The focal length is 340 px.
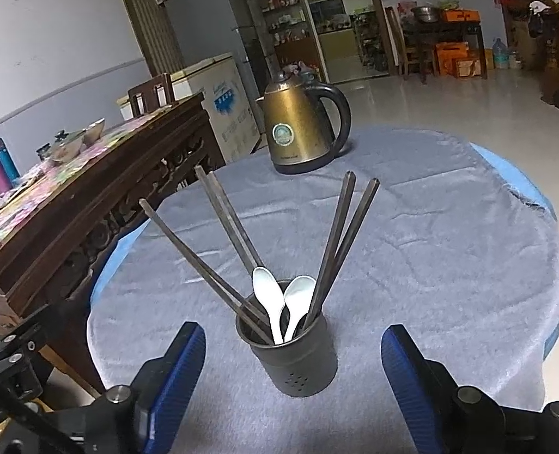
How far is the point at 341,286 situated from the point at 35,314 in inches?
14.35

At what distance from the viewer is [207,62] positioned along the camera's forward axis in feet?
6.980

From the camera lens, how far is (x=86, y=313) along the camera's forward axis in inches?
23.87

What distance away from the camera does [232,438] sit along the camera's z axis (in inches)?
11.57

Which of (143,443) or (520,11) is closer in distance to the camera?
(143,443)

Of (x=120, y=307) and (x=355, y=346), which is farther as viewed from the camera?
(x=120, y=307)

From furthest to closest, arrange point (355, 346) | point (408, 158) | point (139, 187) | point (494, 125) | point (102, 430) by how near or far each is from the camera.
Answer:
point (494, 125)
point (139, 187)
point (408, 158)
point (355, 346)
point (102, 430)

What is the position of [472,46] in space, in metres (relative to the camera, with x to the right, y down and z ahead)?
(2.488, -2.409, 3.387)

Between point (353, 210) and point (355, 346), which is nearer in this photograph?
point (355, 346)

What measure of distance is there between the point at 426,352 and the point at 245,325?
192 mm

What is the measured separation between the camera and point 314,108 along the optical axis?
71.2 centimetres

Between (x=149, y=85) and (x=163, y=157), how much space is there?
2.983 ft

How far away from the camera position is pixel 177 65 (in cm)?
286.6

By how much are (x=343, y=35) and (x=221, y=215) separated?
5.155m

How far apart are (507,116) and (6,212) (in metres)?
3.126

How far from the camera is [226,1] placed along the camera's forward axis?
2.554m

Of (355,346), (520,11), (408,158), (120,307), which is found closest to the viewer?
(355,346)

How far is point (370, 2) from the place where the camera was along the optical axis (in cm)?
399.9

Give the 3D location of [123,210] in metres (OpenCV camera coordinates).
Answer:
(-0.387, -0.043, 0.770)

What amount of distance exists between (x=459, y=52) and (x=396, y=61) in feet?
3.200

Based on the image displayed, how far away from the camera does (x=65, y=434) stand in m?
0.071

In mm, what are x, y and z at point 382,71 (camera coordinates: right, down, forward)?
(1551, -2394, 4549)

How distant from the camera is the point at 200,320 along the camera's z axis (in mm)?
458
